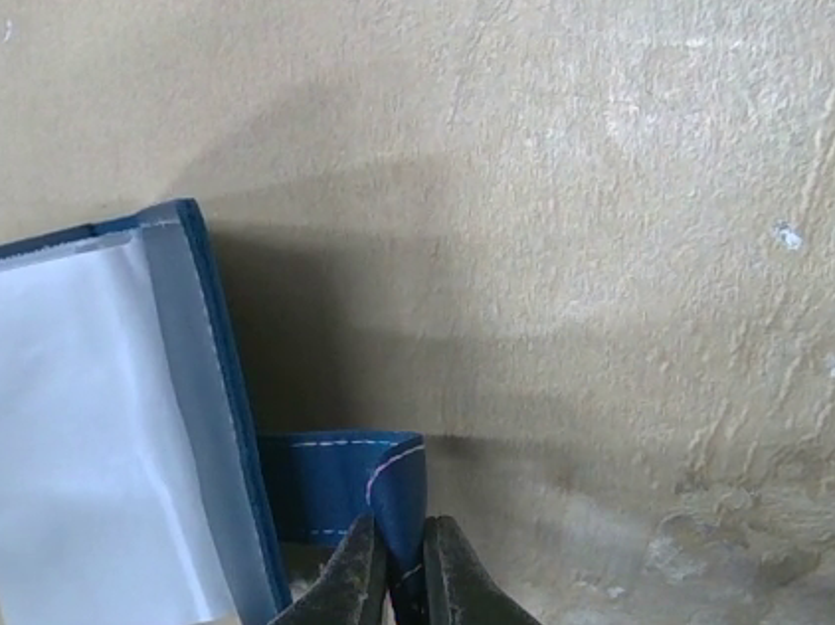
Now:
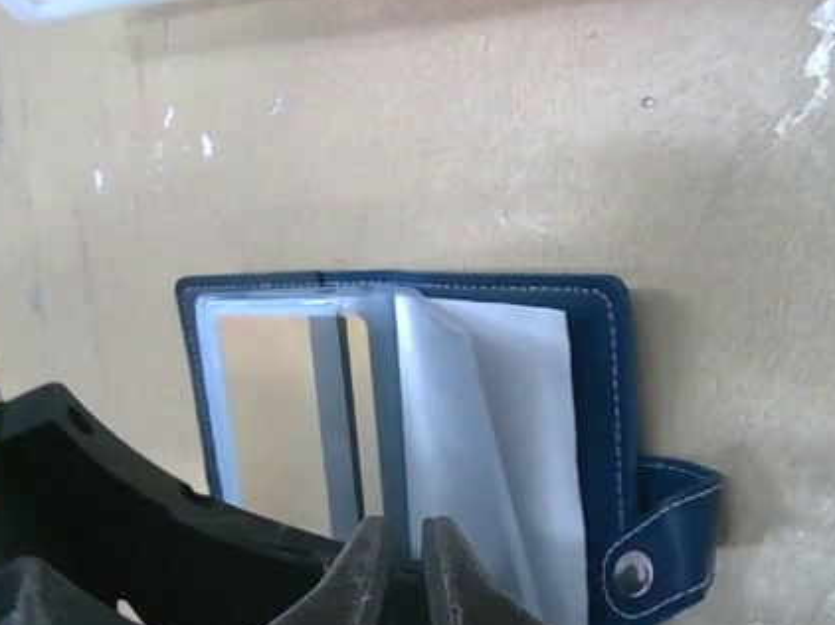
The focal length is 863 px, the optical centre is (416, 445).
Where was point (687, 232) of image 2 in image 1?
[440, 127]
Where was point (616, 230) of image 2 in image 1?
[366, 135]
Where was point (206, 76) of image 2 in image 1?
out of view
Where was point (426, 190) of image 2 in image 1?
[170, 112]
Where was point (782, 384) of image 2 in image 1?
[566, 301]
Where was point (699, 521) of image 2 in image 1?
moved
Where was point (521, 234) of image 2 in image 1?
[272, 152]
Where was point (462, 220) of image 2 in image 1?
[211, 143]
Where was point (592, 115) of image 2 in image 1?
out of view
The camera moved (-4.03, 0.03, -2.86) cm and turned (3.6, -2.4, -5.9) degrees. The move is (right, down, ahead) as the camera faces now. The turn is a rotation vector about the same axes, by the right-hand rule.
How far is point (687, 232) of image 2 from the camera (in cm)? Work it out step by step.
In image 1: (440, 127)
Lens distortion: small
Without the rotation = (440, 127) rotated by (-3.6, 2.4, 5.9) degrees = (505, 192)
Parallax in x = 505 − 687 = -182 px
Pixels from centre = 505 − 416 = 89 px
Depth = (focal length × move right − pixels from centre × move ahead) / parallax = (863 × (-4.03) − 89 × (-2.86)) / (-182) = (-3477.89 − (-254.54)) / (-182) = -3223.35 / (-182) = 17.7 cm
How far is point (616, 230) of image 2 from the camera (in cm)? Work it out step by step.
In image 1: (366, 135)
Lens distortion: small
Without the rotation = (366, 135) rotated by (-3.6, 2.4, 5.9) degrees = (431, 194)
Parallax in x = 431 − 616 = -185 px
Pixels from centre = 431 − 416 = 15 px
Depth = (focal length × move right − pixels from centre × move ahead) / parallax = (863 × (-4.03) − 15 × (-2.86)) / (-185) = (-3477.89 − (-42.9)) / (-185) = -3434.99 / (-185) = 18.6 cm
